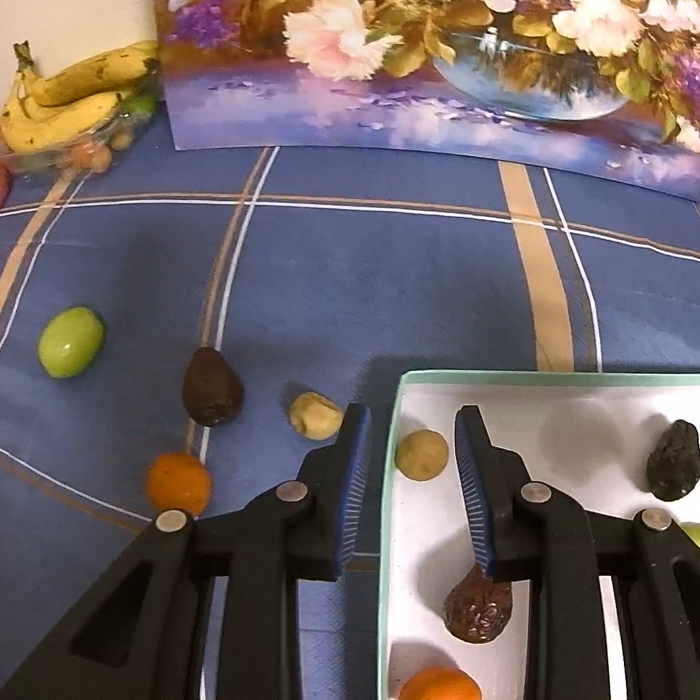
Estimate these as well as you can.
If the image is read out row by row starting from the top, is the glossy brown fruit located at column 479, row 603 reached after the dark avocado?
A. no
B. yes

B.

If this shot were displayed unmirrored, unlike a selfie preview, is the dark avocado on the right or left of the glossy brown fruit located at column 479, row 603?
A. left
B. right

A.

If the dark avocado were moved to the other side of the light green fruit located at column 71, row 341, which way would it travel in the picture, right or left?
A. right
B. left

B.

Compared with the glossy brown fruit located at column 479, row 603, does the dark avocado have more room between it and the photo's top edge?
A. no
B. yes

A.

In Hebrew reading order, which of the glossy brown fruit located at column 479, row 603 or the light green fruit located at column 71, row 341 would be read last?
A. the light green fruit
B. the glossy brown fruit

A.

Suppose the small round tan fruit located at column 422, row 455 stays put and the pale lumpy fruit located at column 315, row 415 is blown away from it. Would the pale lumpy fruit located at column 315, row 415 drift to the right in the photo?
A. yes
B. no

B.

